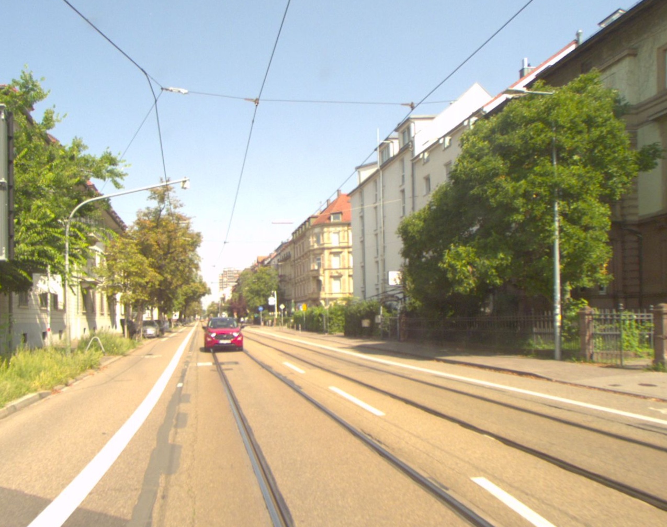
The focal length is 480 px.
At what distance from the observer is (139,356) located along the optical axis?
1985 cm

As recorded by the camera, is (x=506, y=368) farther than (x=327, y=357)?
No

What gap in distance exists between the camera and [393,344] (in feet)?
99.3

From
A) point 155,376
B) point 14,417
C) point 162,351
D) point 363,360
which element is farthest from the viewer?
point 162,351

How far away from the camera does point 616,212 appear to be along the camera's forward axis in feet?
72.1

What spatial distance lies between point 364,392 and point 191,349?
14.6 m

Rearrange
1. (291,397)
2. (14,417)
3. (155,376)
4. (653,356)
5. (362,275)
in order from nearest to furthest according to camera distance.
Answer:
1. (14,417)
2. (291,397)
3. (155,376)
4. (653,356)
5. (362,275)

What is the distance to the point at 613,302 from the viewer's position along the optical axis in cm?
2153

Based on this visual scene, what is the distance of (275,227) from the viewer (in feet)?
125

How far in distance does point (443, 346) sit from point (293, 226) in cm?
1791

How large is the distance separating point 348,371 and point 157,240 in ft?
71.2

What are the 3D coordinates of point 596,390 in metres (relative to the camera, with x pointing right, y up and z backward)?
(6.20, -3.17, -12.58)

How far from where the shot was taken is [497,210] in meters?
17.3

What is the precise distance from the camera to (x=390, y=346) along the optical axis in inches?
1150

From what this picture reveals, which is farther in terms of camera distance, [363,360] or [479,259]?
[363,360]

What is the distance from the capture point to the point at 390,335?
31443mm

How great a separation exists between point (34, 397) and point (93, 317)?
96.6ft

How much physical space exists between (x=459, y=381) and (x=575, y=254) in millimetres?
6160

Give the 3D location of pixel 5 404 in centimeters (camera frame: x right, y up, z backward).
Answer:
(-609, -257, -769)

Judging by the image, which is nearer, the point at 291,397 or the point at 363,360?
the point at 291,397

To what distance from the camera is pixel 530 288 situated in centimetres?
1911

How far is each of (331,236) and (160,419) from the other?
222 feet

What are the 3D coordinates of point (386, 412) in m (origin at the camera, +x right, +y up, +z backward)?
(0.88, -2.73, -8.74)
